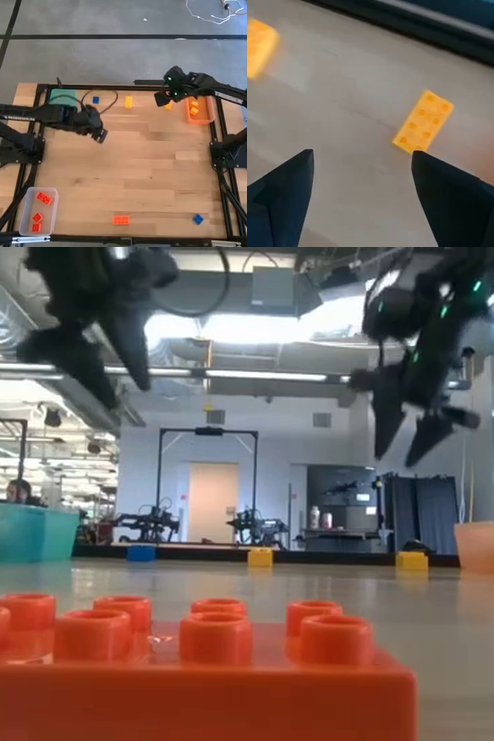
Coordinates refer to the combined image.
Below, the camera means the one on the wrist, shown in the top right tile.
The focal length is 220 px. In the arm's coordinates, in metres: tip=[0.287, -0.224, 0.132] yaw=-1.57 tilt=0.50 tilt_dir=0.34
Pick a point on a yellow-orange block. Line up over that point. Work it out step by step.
Yellow-orange block: at (423, 123)
Spot straight below the gripper: (373, 153)
Error right in the image ≈ 0.052 m
Error up in the image ≈ 0.031 m
Image right, in the arm's axes = (cos(yaw), sin(yaw)) = (cos(-1.57), sin(-1.57)) = (0.001, -1.000)
Image up, in the arm's axes = (-sin(yaw), cos(yaw)) = (1.000, 0.001)
Move = error right * image right + error up * image up = 0.052 * (0.001, -1.000) + 0.031 * (1.000, 0.001) = (0.031, -0.052) m
Goal = tip + move = (0.287, -0.224) + (0.031, -0.052) = (0.318, -0.276) m
Length of the move = sqrt(0.031^2 + (-0.052)^2) = 0.061 m
Lined up to begin with (within 0.02 m)? 0.061 >= 0.02, so no
